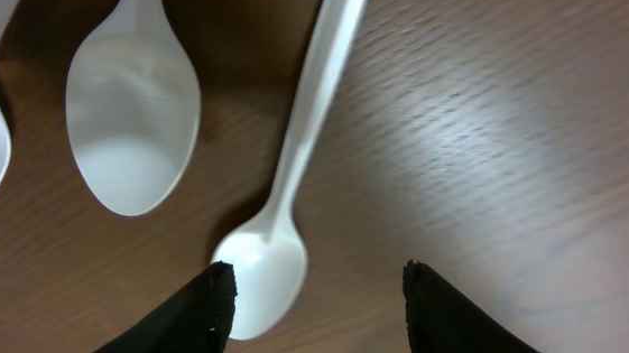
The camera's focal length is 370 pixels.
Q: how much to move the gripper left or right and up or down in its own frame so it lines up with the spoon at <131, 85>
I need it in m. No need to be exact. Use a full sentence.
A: To center the spoon at <131, 85> on the tool axis, the gripper moves 0.06 m left and 0.04 m up.
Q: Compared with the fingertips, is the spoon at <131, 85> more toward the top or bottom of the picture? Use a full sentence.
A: The spoon at <131, 85> is closer to the top edge than the fingertips.
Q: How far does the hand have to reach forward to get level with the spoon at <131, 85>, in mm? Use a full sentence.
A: The gripper's remaining advance to be level with the spoon at <131, 85> is 39 mm.
